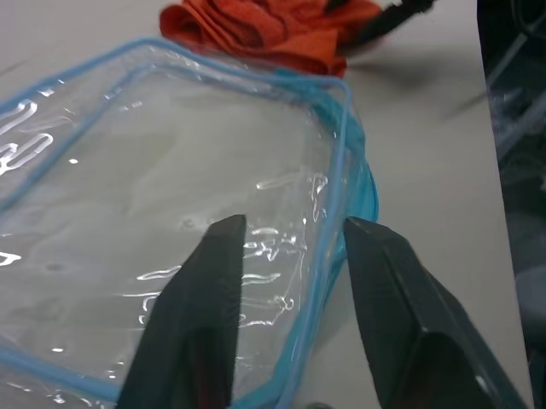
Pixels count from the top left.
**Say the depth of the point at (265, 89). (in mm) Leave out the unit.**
261

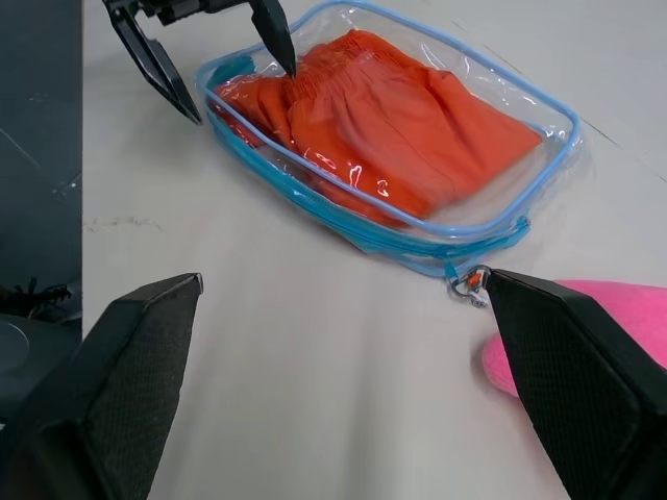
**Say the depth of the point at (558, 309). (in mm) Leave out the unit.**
72

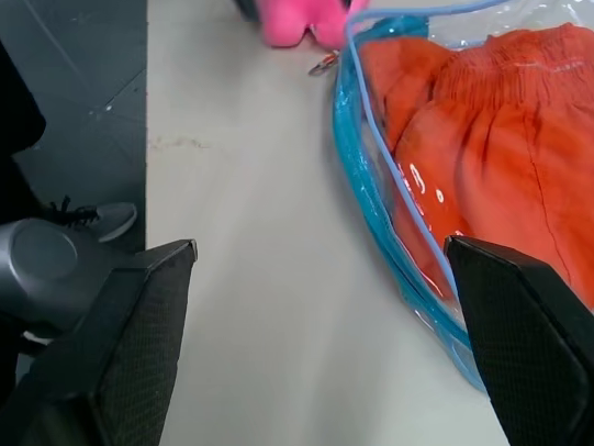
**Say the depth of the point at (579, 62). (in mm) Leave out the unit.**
272

